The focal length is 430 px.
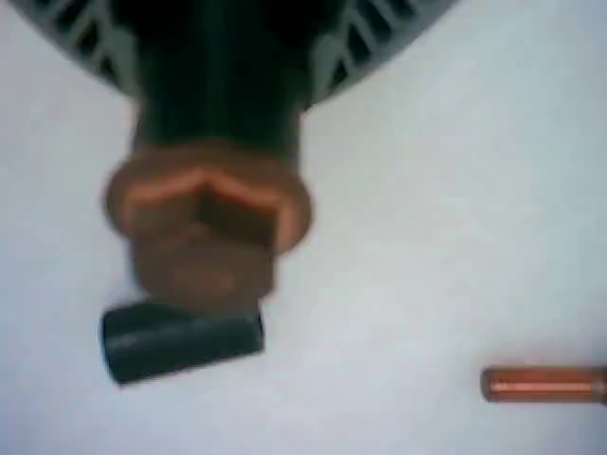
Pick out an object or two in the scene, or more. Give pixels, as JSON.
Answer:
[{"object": "short black cylindrical sleeve", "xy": [180, 342]}]

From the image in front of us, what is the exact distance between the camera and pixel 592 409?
16.8cm
